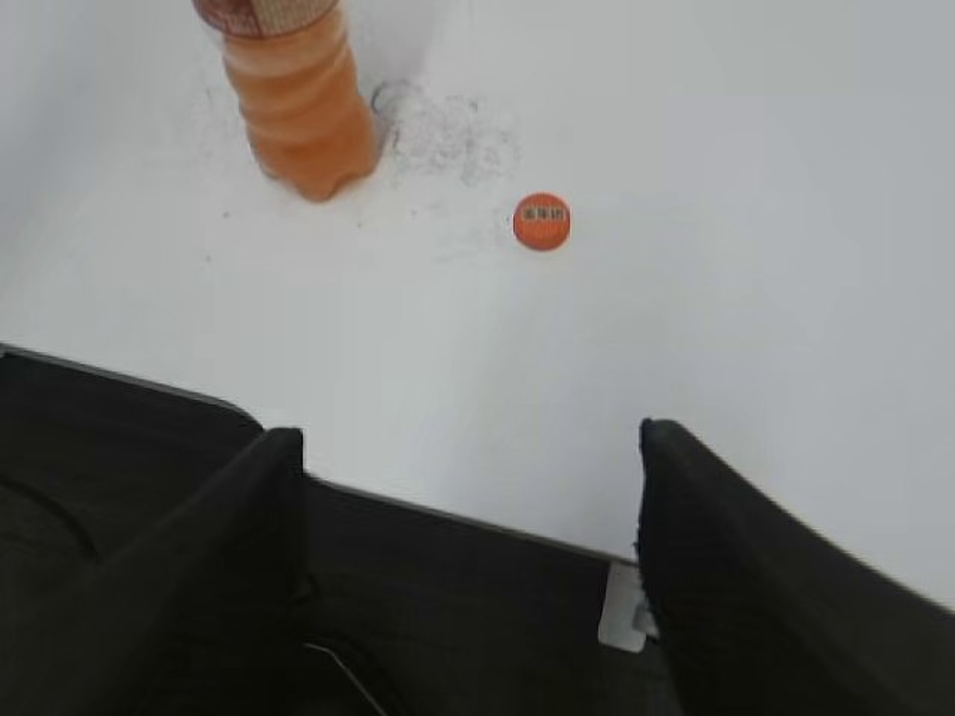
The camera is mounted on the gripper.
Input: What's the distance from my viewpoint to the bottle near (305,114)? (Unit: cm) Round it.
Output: Around 32 centimetres
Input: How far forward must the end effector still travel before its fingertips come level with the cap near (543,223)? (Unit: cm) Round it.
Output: Around 25 centimetres
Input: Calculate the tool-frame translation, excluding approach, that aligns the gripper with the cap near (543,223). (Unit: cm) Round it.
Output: 4 centimetres to the right, then 3 centimetres down
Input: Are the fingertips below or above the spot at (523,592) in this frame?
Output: Above
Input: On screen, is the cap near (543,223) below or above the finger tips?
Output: Above
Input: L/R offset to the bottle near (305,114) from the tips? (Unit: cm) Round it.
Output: 7 centimetres to the left
